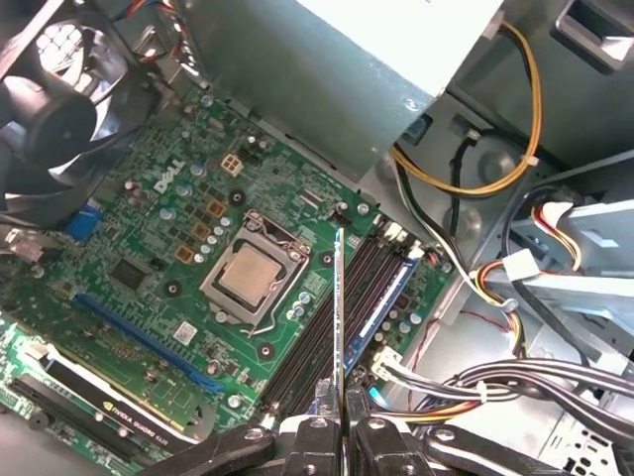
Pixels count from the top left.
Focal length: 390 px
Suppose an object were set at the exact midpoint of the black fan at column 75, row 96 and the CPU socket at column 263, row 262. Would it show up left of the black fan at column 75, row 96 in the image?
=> no
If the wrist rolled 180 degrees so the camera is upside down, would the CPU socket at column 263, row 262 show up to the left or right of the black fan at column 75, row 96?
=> left
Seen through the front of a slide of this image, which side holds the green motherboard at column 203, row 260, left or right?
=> left
